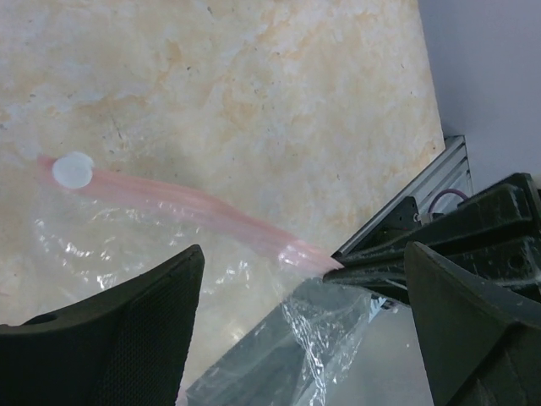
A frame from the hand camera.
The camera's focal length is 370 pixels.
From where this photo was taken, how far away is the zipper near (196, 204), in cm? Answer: 34.0 cm
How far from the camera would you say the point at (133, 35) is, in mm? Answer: 301 mm
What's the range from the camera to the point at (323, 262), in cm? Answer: 23.1 cm
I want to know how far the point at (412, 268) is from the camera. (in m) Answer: 0.134 m
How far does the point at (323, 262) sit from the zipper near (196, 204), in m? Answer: 0.153 m
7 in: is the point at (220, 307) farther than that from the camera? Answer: Yes
